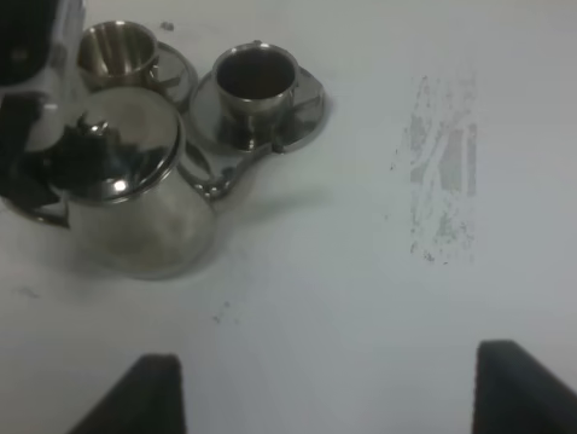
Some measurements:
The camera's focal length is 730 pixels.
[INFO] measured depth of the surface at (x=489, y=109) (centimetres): 50.9
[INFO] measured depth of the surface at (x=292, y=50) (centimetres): 55.0
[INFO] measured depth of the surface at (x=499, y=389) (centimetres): 10.4
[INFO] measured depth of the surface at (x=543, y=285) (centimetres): 41.7
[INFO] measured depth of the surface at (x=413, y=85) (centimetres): 52.5
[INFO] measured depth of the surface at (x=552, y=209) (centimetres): 45.2
